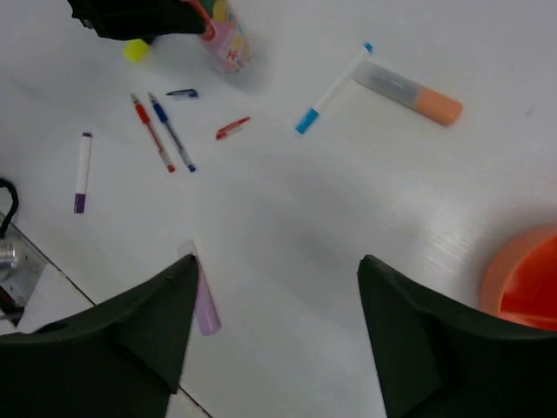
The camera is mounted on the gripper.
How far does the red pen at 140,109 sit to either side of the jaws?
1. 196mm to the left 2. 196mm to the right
1.
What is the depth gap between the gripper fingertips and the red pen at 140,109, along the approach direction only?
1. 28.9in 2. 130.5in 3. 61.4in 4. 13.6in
4.
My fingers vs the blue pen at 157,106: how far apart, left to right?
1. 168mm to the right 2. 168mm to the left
2.
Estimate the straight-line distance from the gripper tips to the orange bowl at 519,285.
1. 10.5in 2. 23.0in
1.
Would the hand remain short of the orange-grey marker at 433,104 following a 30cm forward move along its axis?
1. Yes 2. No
2.
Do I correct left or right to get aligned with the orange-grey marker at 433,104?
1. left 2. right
2.
